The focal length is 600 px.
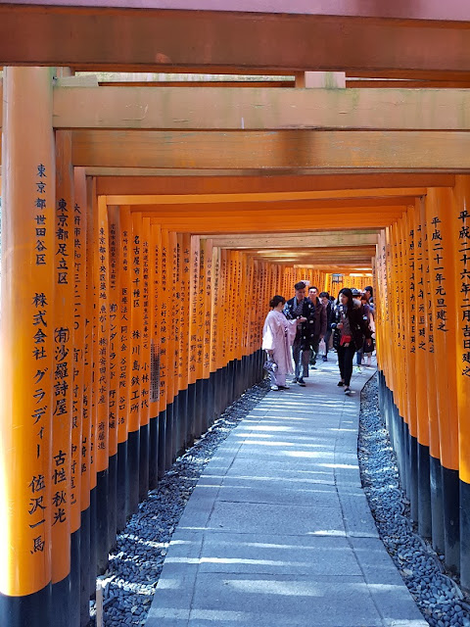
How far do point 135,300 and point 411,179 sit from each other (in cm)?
248

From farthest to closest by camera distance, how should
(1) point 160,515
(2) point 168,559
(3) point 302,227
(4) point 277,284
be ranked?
(4) point 277,284
(3) point 302,227
(1) point 160,515
(2) point 168,559

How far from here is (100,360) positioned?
417 centimetres

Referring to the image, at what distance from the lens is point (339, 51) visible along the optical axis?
6.26 feet

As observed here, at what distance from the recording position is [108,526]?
4156 mm

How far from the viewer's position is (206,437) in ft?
25.8

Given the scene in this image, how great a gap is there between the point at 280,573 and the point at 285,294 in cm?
1274

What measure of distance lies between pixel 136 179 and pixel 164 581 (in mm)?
2530

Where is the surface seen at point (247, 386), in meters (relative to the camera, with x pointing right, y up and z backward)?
(0.24, -1.44, -11.82)

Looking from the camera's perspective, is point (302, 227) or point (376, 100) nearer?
point (376, 100)

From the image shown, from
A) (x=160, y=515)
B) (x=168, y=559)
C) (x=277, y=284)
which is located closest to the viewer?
(x=168, y=559)

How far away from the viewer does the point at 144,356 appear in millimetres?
5348

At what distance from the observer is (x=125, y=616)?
3381mm

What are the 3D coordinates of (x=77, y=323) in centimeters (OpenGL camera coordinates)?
(-84, -5, -320)

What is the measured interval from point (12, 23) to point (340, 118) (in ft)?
4.76

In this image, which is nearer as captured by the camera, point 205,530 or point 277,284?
point 205,530

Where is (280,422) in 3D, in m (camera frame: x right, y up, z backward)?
(0.65, -1.56, -8.55)

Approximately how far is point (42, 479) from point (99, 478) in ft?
4.95

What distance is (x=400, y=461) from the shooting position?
596 cm

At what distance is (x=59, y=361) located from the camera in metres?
2.91

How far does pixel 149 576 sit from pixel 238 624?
861mm

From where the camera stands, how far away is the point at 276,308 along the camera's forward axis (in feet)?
35.8

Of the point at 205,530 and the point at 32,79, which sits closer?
the point at 32,79
